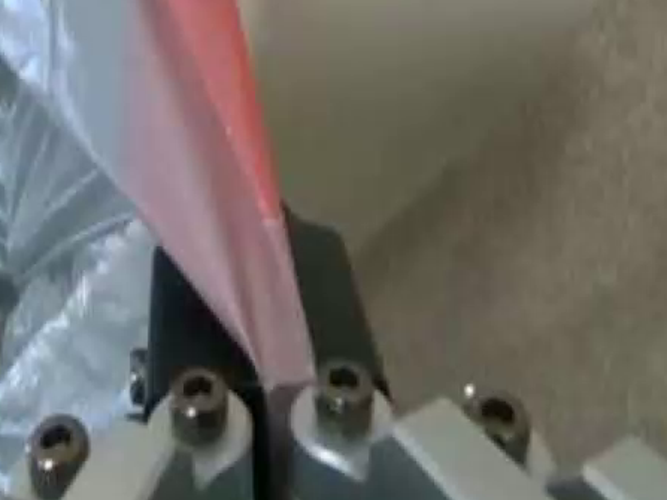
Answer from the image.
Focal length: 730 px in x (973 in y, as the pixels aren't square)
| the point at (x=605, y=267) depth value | 17 in |
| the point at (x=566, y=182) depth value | 18 in |
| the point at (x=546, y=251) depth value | 18 in |
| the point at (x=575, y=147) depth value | 18 in |
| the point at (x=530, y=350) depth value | 18 in |
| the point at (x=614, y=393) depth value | 16 in |
